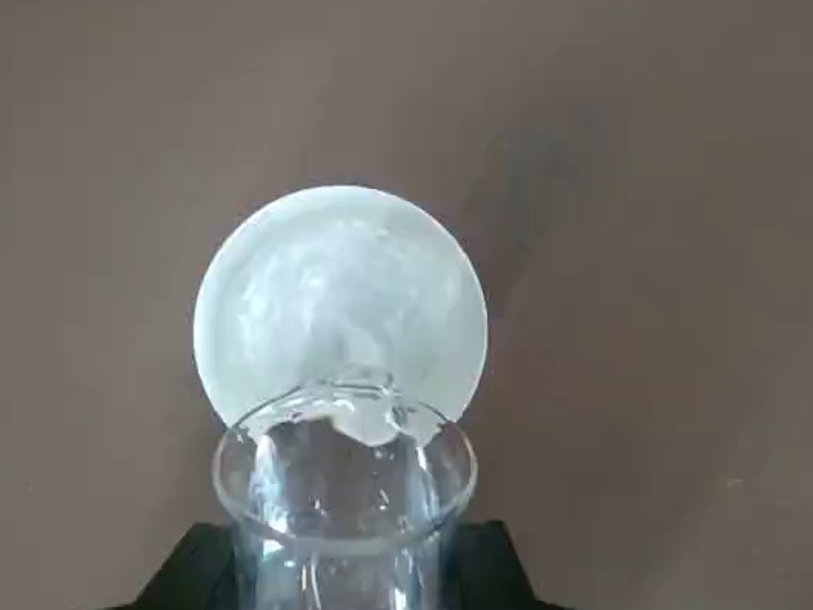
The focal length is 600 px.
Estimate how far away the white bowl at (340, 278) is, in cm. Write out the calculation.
Actual size ≈ 11.5 cm
Opposite edges: (196, 307), (483, 300)
Size in pixels = √((483 − 196)² + (307 − 300)²) = 287 px
Depth = focal length × actual size / size in pixels = 600 × 11.5 / 287 = 24.0 cm
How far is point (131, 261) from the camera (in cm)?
26.8
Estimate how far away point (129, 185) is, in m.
0.264
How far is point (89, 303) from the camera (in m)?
0.268
